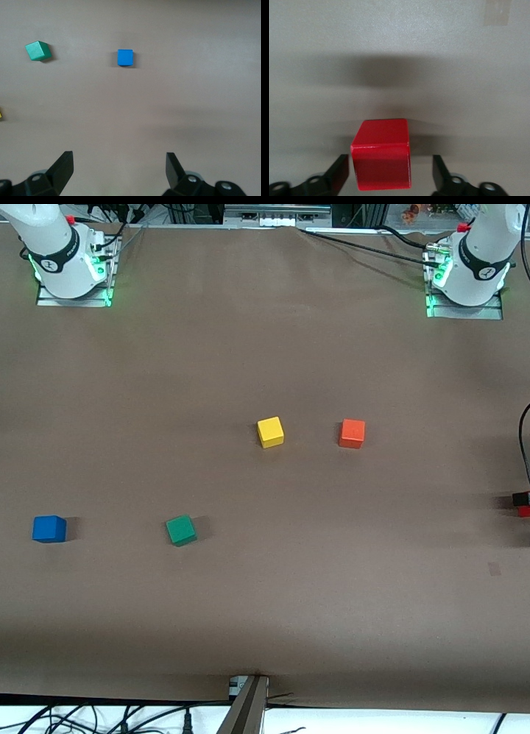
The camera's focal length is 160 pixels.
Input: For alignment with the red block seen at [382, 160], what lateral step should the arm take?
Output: Around 5 millimetres to the left.
